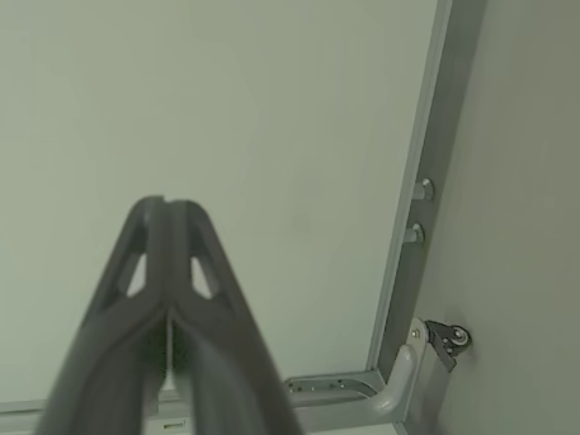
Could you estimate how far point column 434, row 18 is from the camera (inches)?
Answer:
approx. 34.3 in
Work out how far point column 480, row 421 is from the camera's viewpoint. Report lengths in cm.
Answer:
approx. 103.2 cm
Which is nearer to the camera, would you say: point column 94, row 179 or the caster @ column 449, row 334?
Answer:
point column 94, row 179
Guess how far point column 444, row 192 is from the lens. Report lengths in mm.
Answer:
approx. 1051 mm
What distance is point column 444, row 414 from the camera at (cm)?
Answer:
approx. 113.4 cm
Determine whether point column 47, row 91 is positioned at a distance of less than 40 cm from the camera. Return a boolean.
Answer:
false
